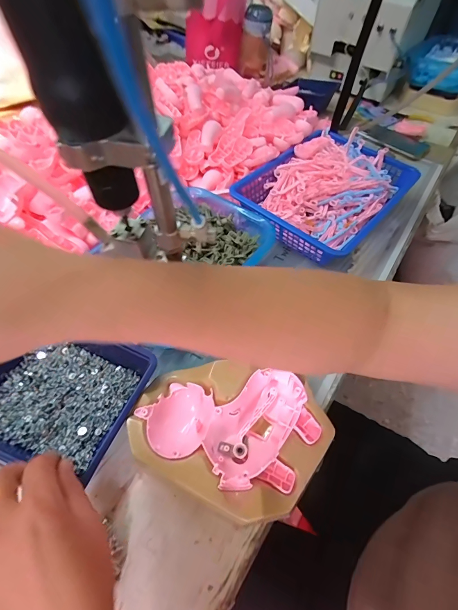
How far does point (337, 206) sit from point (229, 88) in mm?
284

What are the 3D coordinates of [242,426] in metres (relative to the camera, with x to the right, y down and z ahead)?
(0.014, 0.123, 0.321)

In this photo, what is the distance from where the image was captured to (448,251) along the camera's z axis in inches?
42.37

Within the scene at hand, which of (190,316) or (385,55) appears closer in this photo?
(190,316)

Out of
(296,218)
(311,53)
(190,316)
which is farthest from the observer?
(311,53)

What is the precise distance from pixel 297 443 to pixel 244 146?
0.469 metres

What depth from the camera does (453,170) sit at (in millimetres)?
1128

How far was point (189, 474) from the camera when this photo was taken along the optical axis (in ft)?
0.923

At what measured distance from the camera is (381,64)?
697 millimetres

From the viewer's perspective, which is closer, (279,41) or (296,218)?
(296,218)

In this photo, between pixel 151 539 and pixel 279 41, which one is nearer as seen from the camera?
pixel 151 539

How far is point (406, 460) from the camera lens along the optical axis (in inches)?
18.44

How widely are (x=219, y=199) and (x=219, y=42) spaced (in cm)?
50.9

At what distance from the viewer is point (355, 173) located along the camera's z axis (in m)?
0.542

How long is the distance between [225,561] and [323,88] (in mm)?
942

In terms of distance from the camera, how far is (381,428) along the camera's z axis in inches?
20.08

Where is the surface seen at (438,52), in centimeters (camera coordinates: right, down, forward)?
(53.0, -63.8, 80.2)

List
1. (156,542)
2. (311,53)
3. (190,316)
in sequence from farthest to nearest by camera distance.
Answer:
(311,53), (156,542), (190,316)

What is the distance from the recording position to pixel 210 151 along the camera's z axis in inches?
21.25

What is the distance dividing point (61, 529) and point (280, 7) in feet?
3.566

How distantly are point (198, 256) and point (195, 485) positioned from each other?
0.295 metres

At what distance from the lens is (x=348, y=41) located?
712mm

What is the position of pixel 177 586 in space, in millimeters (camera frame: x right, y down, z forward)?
(-45, 244, 276)
